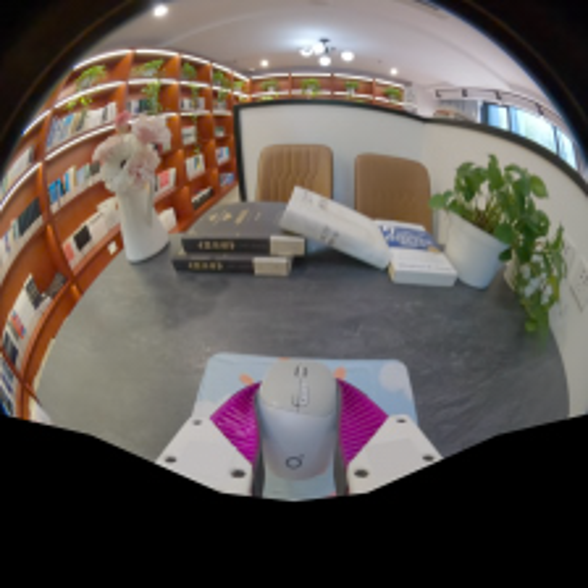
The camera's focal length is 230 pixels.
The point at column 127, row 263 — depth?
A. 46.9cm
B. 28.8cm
A
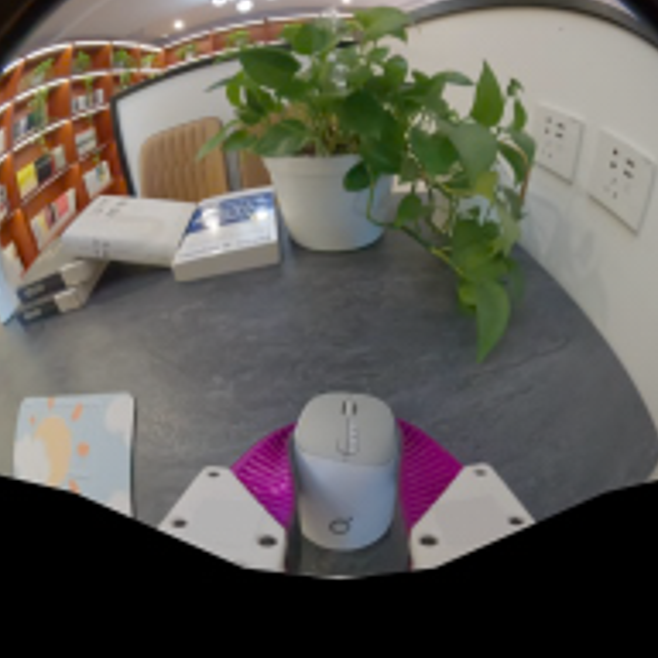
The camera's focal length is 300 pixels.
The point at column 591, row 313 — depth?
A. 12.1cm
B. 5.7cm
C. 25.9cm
C
